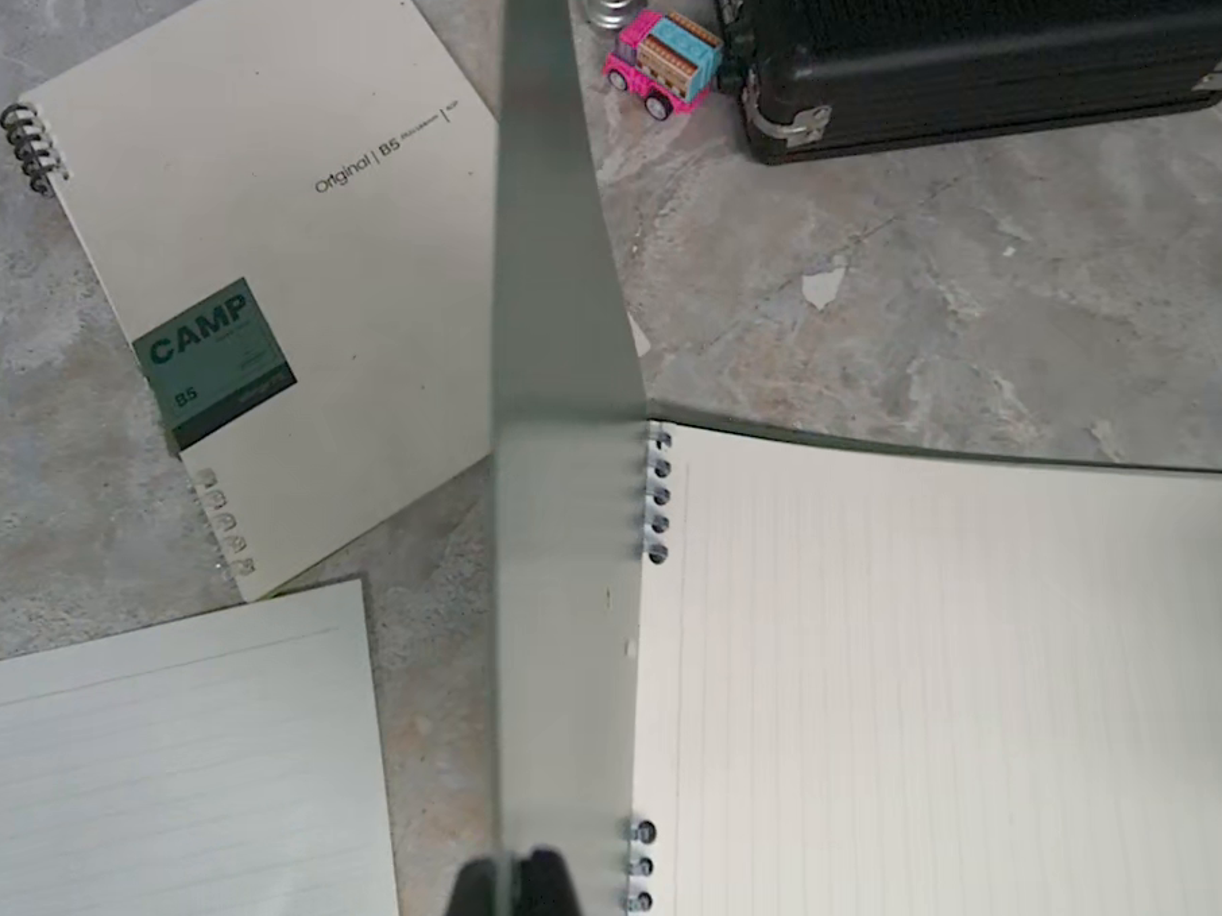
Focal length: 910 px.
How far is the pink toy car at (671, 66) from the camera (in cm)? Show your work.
Real span ≈ 4.4 cm
Edge pixels: (626, 27), (702, 93)
Span in the image = √((702 - 626)² + (93 - 27)²) = 101 px
Depth = focal length · real span / span in the image = 910 · 4.4 / 101 = 39.6 cm
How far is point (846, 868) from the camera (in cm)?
30.8
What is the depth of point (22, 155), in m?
0.43
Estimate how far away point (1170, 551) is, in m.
0.34
